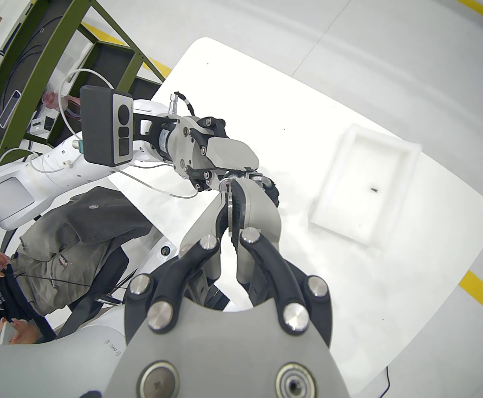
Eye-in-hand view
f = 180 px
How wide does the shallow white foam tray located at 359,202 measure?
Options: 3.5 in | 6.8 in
6.8 in
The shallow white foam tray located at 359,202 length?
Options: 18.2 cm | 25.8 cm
25.8 cm
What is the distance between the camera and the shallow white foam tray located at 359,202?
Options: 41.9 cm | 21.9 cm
41.9 cm
